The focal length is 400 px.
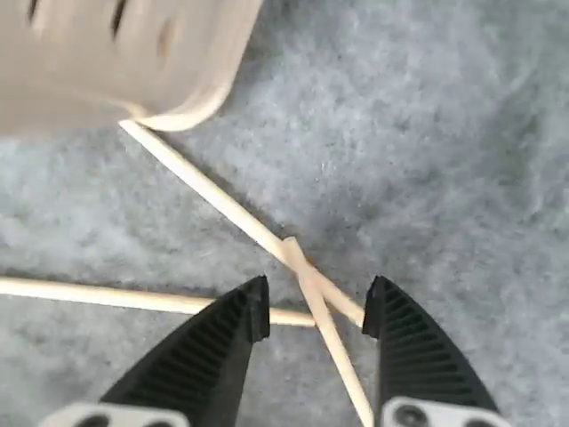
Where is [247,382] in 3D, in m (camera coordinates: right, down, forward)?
(-0.013, 0.070, 0.162)

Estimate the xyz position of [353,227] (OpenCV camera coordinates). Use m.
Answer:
(0.027, 0.007, 0.146)

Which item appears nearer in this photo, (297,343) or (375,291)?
(375,291)

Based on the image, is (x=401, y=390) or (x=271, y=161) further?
(x=271, y=161)

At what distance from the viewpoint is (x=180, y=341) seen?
0.307ft

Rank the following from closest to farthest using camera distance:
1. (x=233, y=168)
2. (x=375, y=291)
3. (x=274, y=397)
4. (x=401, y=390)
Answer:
(x=401, y=390)
(x=375, y=291)
(x=233, y=168)
(x=274, y=397)

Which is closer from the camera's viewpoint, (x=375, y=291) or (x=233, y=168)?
(x=375, y=291)

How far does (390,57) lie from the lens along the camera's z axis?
0.130m

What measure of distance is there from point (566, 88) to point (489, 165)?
0.034 m

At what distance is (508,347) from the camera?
0.546ft

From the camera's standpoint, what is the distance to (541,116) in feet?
0.451

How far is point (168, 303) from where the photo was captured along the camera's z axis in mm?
144

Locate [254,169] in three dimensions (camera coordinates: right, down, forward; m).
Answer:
(-0.009, -0.013, 0.138)

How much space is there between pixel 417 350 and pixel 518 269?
3.47 inches

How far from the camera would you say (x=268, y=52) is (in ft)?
0.417

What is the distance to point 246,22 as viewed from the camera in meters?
0.123

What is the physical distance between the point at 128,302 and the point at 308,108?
93mm

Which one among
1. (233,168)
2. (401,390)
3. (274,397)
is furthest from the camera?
(274,397)

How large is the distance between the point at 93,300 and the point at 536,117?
0.166 meters

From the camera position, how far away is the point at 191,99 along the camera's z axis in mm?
123

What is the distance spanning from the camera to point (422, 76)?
13.2cm

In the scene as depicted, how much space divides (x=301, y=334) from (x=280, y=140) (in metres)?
0.075
